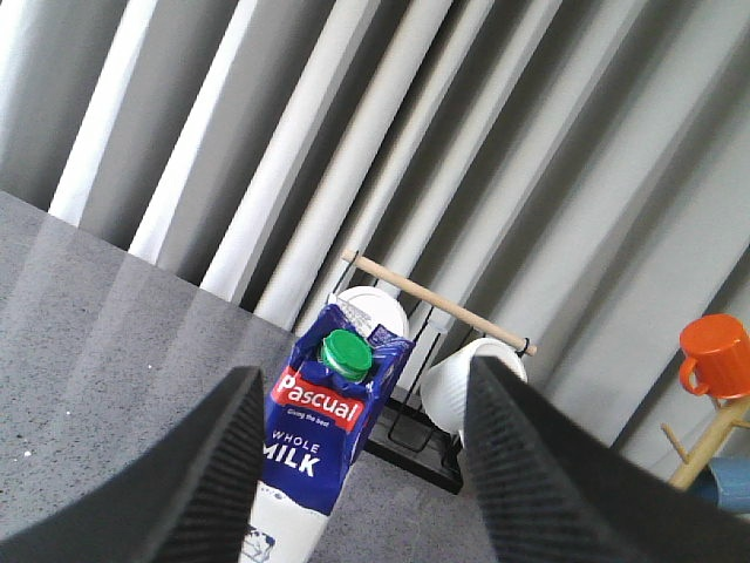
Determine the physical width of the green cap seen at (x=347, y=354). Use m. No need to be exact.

0.03 m

